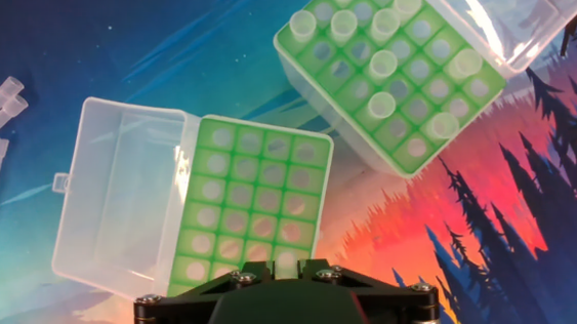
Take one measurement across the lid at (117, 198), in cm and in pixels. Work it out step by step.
True span ≈ 16.7 cm
Edges: (101, 288), (135, 105)
Span in the image = √((135 − 101)² + (288 − 105)²) = 186 px
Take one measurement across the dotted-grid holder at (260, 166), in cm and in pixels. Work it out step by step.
True span ≈ 8.4 cm
Edges: (185, 204), (318, 228)
Span in the image = √((318 − 185)² + (228 − 204)²) = 135 px
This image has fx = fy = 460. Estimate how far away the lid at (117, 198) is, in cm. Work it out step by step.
Depth = focal length × true span ÷ span in the image = 460 × 16.7 ÷ 186 = 41.3 cm
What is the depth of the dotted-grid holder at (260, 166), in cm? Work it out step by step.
Depth = focal length × true span ÷ span in the image = 460 × 8.4 ÷ 135 = 28.6 cm
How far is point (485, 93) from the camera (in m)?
0.285
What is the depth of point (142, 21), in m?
0.431
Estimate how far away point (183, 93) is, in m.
0.427
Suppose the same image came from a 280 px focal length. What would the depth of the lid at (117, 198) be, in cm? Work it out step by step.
Depth = focal length × true span ÷ span in the image = 280 × 16.7 ÷ 186 = 25.1 cm
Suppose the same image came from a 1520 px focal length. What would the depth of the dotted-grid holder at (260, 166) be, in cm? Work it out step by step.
Depth = focal length × true span ÷ span in the image = 1520 × 8.4 ÷ 135 = 94.6 cm
